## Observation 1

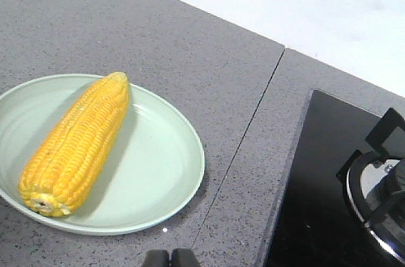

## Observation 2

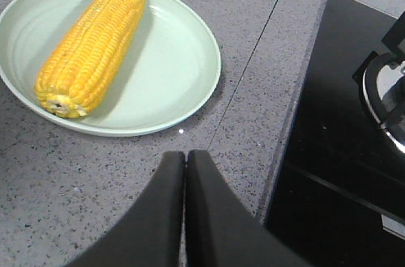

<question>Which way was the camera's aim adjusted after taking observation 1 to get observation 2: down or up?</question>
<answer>down</answer>
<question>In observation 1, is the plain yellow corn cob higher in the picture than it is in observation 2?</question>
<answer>no</answer>
